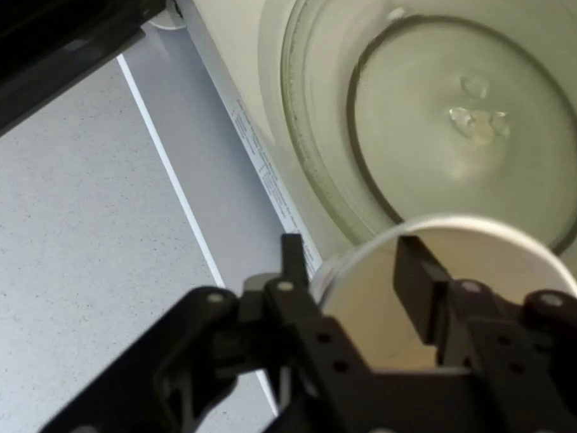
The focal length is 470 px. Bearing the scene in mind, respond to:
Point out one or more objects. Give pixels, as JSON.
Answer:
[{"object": "glass turntable", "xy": [426, 110]}]

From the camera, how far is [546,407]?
0.078 m

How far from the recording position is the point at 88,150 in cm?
80.8

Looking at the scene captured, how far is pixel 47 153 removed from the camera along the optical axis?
2.572ft

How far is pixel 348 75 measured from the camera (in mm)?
296

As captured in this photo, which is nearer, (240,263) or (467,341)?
(467,341)

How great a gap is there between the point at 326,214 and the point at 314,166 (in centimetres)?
2.9

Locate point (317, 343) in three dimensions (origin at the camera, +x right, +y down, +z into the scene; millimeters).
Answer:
(6, 26, 95)

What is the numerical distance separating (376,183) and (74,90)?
73.9cm

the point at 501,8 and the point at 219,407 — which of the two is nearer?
the point at 501,8

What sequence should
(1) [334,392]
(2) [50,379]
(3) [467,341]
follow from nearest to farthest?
1. (1) [334,392]
2. (3) [467,341]
3. (2) [50,379]

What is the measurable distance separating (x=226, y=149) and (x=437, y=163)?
135 mm

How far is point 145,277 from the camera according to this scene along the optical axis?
2.547 ft

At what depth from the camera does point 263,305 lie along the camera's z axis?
12.4cm

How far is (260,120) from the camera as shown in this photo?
0.893 feet

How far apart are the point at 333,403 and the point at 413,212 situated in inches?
8.53

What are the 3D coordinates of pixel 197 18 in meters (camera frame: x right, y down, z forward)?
(-0.056, -0.122, 0.285)

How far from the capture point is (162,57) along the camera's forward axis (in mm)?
314
